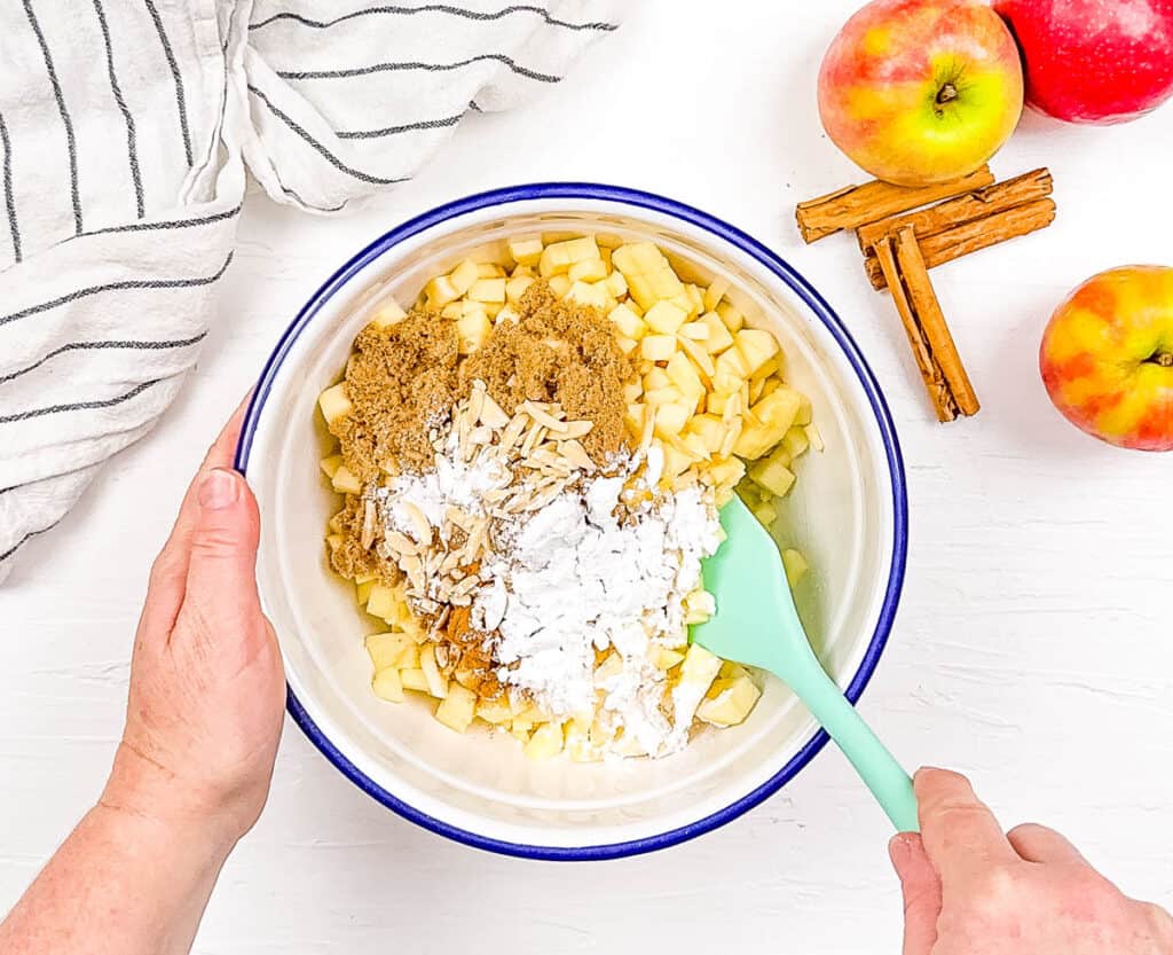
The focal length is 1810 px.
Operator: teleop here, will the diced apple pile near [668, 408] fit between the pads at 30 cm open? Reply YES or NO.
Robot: YES
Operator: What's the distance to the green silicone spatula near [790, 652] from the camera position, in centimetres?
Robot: I'd estimate 63.9 cm.
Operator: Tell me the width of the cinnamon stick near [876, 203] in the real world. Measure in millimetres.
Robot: That'd be about 14 mm.
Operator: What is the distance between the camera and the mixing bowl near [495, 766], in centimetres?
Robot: The mixing bowl near [495, 766] sits about 67.5 cm away.
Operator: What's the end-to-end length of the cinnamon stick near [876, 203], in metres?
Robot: It comes to about 0.077 m.
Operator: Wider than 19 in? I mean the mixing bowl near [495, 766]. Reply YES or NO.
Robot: NO
